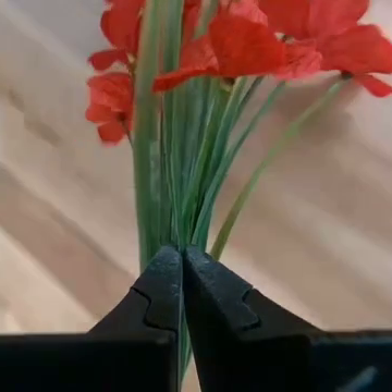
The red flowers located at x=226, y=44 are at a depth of eleven centimetres.
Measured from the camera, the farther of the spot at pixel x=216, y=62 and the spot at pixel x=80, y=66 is the spot at pixel x=80, y=66.
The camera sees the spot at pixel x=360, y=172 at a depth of eighteen centimetres.
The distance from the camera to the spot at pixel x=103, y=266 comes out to twenty-two centimetres.
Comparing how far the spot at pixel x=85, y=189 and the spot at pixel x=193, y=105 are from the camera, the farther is the spot at pixel x=85, y=189.
